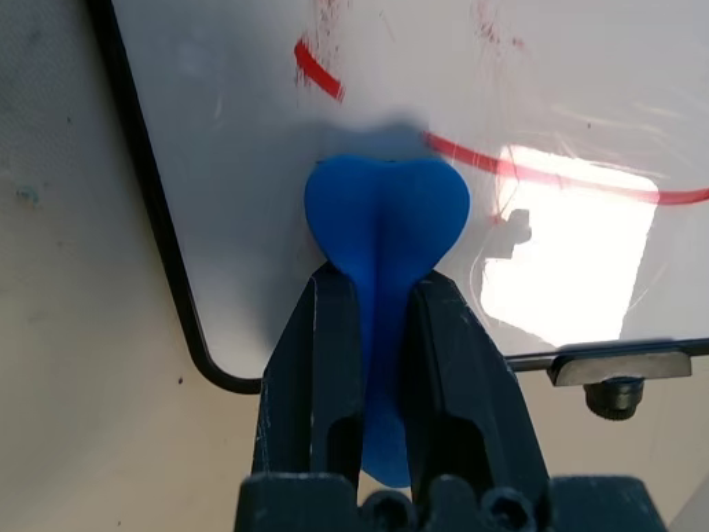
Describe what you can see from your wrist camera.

My dark gripper is holding a blue object with a heart-like end over a glossy white board with a black edge. The board has red marks and some faint red smudges on it, and a metal clip with a dark knob is attached at its lower edge. Around the board is a pale, slightly speckled surface.

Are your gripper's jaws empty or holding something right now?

They're holding a smooth blue object with a rounded, two-lobed end.

Give me the range from the camera to the point near <385, 215>. Measure in inches. Round it.

4in

Is the gap between the camera and the short red dash near <316, 72> smaller than 3in? Yes or no?

no

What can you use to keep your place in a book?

A bookmark

Which is the closer of the two, pixel <176, 301> or pixel <706, 338>?

pixel <176, 301>

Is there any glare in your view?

Yes, a bright patch of reflected light is washing out part of the glossy white surface on the right.

